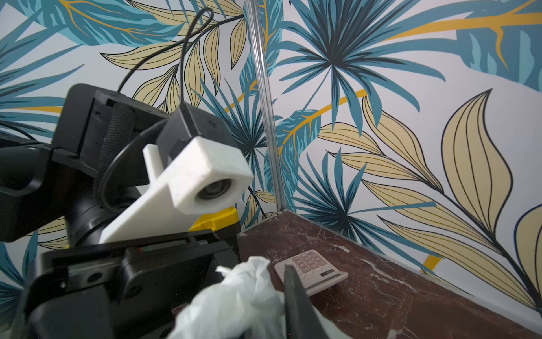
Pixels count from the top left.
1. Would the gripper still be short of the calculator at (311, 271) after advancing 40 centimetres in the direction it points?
No.
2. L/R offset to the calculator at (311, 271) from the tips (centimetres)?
About 9.8 centimetres to the right, I think.
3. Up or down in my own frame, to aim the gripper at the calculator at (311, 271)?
Move down.
